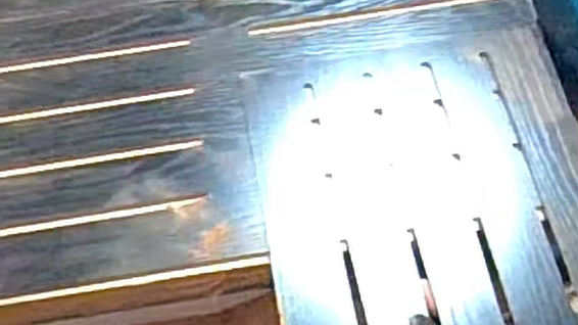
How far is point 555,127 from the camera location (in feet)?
2.38

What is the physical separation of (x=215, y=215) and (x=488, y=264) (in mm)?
238

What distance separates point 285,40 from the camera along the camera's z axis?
78.5 cm

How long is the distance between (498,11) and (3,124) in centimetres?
49.6

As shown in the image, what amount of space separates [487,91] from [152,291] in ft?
1.18

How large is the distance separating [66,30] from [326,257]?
1.188ft

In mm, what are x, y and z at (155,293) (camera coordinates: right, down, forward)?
(-118, 116, 720)

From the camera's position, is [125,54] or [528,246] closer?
[528,246]

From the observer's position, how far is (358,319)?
0.66 meters

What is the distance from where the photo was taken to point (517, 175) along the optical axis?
708 mm

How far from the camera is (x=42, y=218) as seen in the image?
728mm

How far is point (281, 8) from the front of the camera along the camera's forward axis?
0.80 m

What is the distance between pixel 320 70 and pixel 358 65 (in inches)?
1.48

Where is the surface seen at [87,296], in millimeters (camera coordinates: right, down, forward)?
(-178, 118, 716)

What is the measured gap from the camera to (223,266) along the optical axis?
70.1 centimetres

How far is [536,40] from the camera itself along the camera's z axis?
77.1cm

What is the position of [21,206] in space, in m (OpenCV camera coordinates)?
(-0.242, 0.040, 0.733)

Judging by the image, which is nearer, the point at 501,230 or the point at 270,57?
the point at 501,230

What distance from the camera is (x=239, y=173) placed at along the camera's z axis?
28.38 inches

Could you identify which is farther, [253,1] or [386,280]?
[253,1]

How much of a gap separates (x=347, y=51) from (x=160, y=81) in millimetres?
186
